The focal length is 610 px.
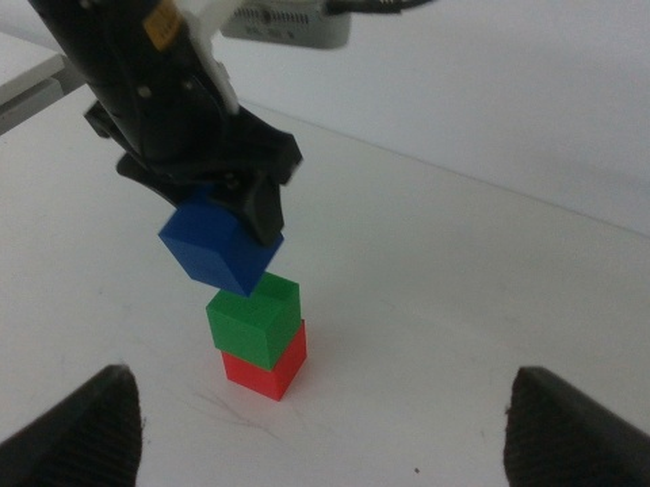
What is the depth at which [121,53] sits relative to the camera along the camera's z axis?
259mm

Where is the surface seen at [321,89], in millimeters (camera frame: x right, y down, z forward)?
(-4, -182, 729)

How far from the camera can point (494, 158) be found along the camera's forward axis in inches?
25.99

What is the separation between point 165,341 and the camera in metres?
0.538

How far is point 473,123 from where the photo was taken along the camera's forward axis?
647mm

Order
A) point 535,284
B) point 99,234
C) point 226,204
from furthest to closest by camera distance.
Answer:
point 99,234 > point 535,284 > point 226,204

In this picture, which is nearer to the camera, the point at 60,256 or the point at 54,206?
the point at 60,256

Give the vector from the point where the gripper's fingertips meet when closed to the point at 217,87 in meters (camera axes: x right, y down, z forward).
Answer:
(-0.054, -0.109, 0.184)

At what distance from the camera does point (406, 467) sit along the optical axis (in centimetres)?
46.3

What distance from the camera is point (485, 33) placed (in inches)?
22.75

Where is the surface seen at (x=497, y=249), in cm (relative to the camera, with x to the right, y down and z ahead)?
(17.1, 0.6, 61.8)

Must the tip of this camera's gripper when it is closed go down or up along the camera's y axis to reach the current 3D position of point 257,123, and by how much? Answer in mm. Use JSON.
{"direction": "up", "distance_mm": 96}

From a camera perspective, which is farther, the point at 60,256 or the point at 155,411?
the point at 60,256

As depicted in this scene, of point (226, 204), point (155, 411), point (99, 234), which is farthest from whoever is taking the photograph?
point (99, 234)

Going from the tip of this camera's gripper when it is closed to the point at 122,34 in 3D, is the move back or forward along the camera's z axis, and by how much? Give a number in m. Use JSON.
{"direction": "forward", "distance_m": 0.134}

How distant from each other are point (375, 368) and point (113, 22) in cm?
36.1

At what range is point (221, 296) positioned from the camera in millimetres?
450

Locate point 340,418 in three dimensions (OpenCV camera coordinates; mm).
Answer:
(12, 139, 489)

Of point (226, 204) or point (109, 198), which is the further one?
point (109, 198)

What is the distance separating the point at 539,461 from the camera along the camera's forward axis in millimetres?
107

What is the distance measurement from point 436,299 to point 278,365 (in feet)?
0.586

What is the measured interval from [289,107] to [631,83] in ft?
1.271

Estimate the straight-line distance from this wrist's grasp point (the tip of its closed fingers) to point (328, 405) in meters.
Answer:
0.392

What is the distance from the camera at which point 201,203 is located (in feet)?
1.211

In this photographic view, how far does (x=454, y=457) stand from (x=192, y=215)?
0.271 m

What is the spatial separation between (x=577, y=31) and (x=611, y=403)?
309mm

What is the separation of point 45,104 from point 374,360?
67.8 cm
